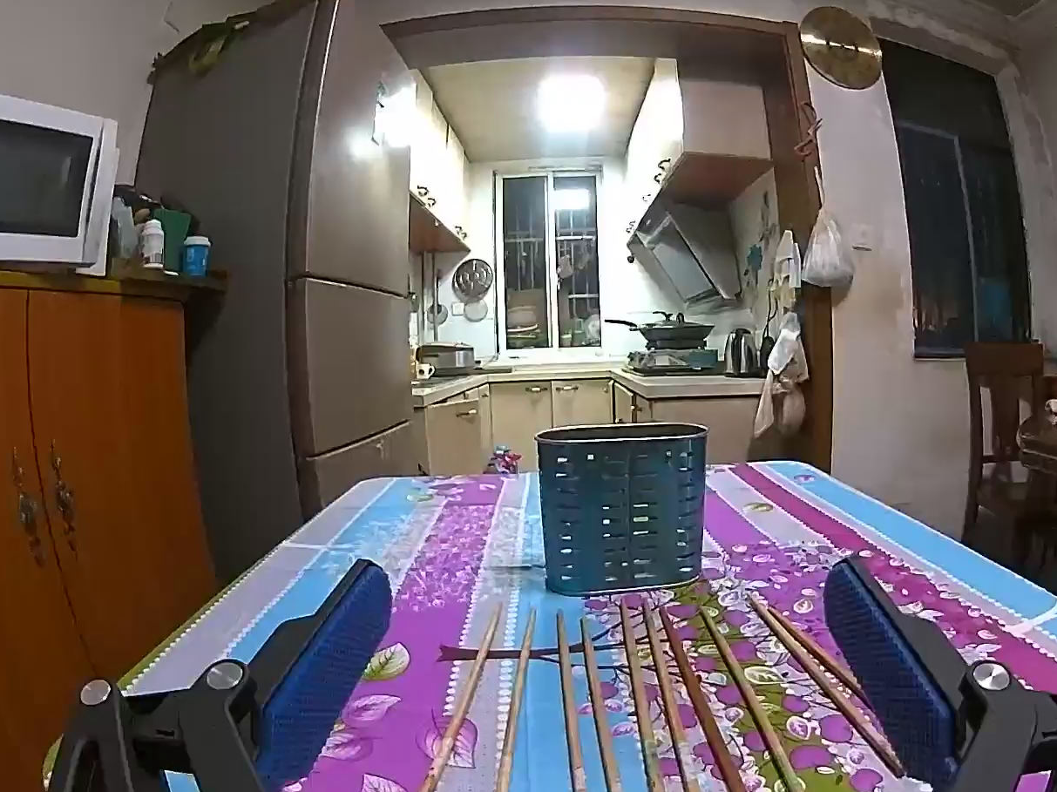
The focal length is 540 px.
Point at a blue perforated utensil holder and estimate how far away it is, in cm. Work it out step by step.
Position in the image: (622, 490)
Opposite edges: (542, 513), (702, 502)
Size in the image = sqrt((702 - 542)^2 + (513 - 502)^2) = 160 px
Actual size: about 14.1 cm
Distance = focal length * actual size / size in the image = 540 * 14.1 / 160 = 47.6 cm
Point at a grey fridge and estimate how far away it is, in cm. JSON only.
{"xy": [264, 144], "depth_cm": 87.2}
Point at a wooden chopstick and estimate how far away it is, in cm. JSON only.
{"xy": [477, 666], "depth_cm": 33.8}
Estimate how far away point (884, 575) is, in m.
0.449
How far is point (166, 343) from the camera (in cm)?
76.0
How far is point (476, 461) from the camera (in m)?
2.272
